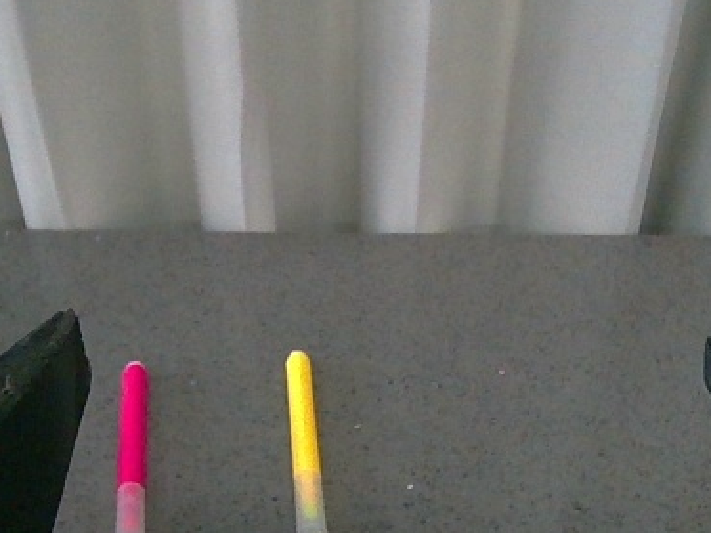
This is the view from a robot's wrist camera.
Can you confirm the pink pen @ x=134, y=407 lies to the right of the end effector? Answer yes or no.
No.
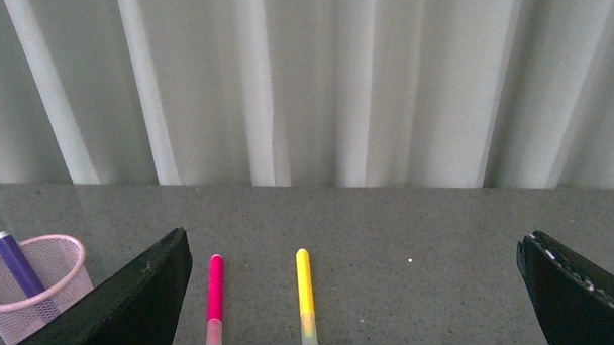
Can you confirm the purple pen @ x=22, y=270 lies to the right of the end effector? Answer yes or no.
No.
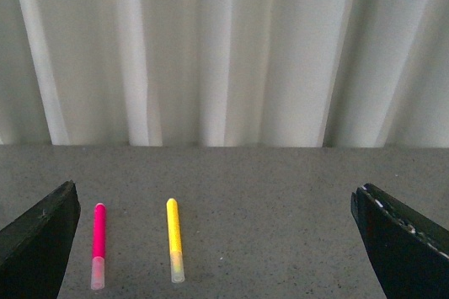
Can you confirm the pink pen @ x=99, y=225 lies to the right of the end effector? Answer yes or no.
No.
